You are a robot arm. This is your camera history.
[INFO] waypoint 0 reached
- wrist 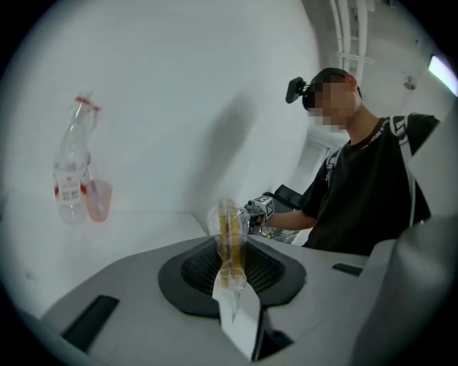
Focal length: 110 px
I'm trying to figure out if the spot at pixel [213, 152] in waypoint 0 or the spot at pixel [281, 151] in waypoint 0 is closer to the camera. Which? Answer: the spot at pixel [213, 152] in waypoint 0
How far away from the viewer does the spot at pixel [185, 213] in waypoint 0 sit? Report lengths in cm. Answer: 47.2 cm
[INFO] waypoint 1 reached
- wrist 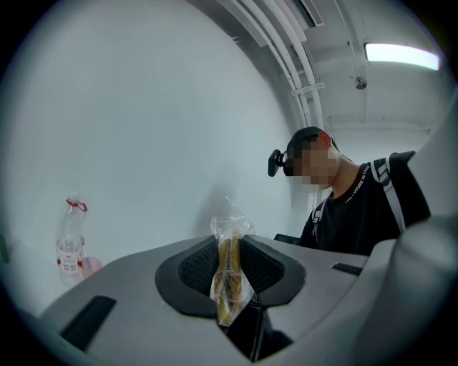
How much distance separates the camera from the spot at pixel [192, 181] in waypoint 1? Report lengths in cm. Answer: 45.2 cm
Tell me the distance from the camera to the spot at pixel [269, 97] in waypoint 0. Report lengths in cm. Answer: 46.4 cm
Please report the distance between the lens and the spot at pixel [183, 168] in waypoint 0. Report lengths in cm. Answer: 37.4 cm
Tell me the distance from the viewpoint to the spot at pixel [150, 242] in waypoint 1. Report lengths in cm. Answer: 32.2 cm
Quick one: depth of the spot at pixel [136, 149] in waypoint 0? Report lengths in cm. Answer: 23.9 cm
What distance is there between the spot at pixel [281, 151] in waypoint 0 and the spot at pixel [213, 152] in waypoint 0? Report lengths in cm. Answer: 73.6 cm
